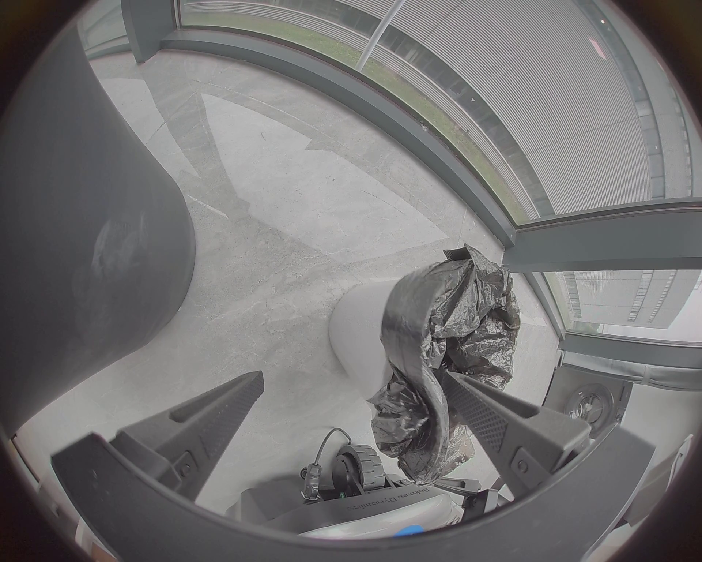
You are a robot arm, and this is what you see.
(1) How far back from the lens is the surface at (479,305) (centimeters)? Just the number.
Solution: 13.7
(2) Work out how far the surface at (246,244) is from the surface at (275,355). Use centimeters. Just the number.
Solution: 20.8
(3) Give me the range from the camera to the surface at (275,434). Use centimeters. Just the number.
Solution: 31.4
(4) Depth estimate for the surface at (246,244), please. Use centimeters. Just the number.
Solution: 30.6
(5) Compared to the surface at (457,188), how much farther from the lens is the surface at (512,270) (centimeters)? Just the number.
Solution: 9.1
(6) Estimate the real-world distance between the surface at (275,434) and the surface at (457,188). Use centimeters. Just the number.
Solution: 78.1
